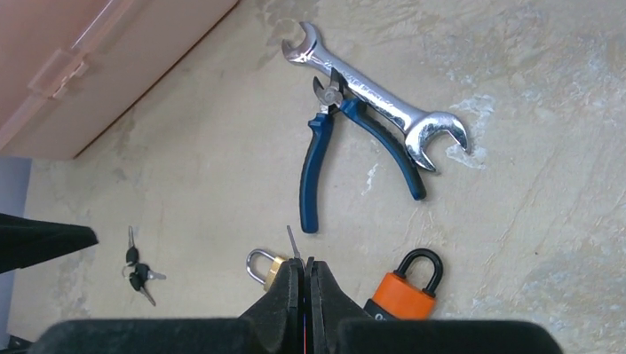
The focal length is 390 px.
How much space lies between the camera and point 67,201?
607mm

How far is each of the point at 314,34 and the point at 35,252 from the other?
0.30 m

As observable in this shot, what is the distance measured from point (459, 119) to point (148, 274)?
395 mm

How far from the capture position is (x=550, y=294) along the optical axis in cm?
25.6

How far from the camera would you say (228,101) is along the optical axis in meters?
0.45

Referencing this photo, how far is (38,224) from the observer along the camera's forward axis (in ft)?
0.81

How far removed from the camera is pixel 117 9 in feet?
1.32

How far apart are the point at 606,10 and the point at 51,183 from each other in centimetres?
75.9

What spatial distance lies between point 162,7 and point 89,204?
32.1 cm

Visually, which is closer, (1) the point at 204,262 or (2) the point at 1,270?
(2) the point at 1,270

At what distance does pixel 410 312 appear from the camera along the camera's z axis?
28.2 cm

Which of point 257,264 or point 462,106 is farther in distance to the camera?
point 257,264

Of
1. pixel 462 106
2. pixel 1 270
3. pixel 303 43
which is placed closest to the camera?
pixel 1 270

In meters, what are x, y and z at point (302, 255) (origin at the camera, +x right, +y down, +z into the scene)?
(-0.010, 0.074, 0.363)

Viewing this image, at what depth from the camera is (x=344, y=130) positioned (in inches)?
14.27

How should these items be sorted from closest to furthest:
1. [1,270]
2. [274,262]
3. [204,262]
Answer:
[1,270] < [274,262] < [204,262]

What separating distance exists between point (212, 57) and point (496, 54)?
1.065 feet

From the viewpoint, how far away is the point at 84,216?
0.57 metres

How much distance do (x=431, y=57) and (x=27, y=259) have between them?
1.119ft

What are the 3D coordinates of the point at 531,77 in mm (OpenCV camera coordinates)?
(162, -73, 287)

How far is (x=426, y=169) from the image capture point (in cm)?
31.3

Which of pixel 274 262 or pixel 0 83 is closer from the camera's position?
pixel 274 262

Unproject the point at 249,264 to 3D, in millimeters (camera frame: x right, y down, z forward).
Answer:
(-65, 90, 392)
